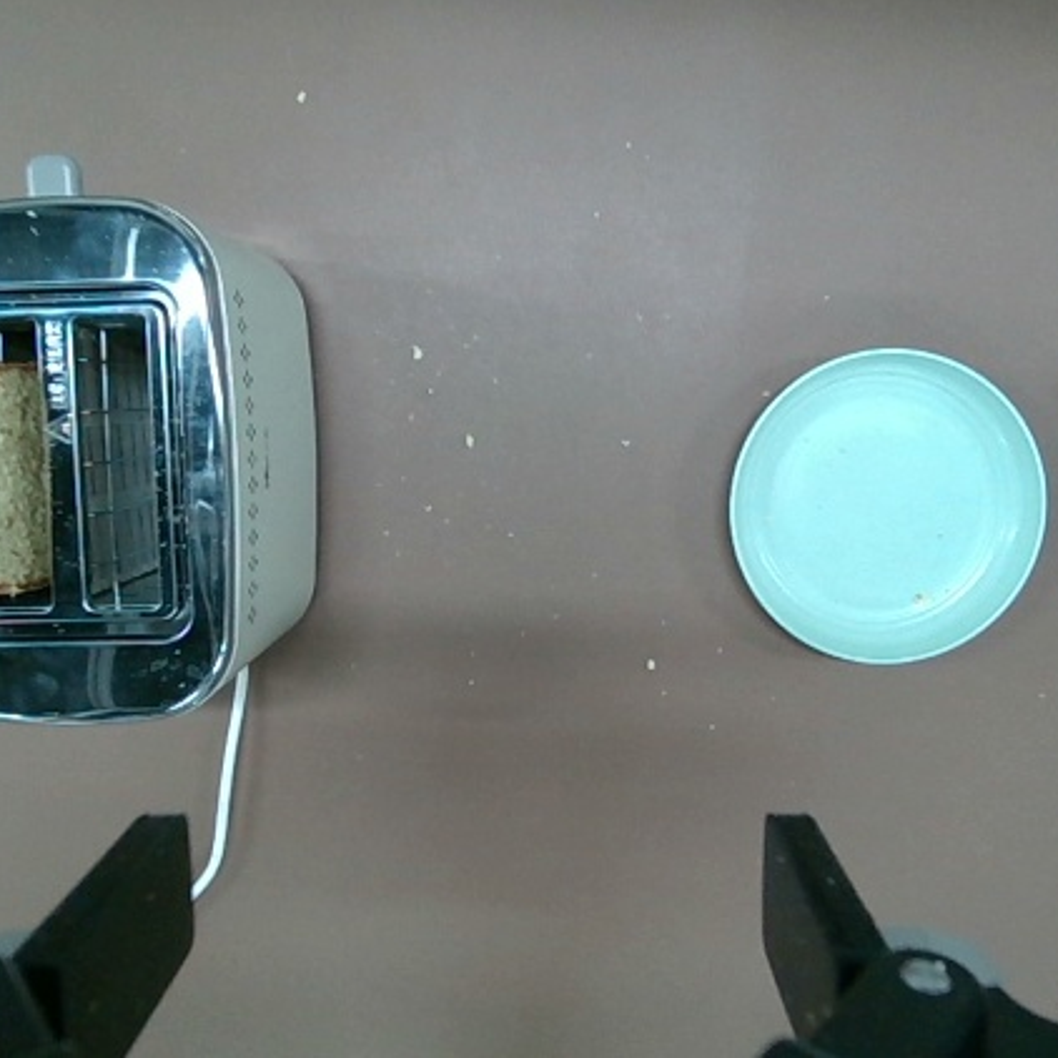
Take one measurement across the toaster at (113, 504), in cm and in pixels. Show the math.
Real size ≈ 24.3 cm
Opposite edges: (98, 199), (124, 720)
Size in the image = √((124 − 98)² + (720 − 199)²) = 522 px
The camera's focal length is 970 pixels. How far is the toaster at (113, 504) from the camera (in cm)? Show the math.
Distance = focal length × real size ÷ size in the image = 970 × 24.3 ÷ 522 = 45.2 cm
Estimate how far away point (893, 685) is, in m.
0.638
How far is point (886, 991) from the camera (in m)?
0.101
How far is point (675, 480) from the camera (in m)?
0.630
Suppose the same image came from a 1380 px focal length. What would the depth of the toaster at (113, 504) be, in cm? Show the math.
Distance = focal length × real size ÷ size in the image = 1380 × 24.3 ÷ 522 = 64.2 cm
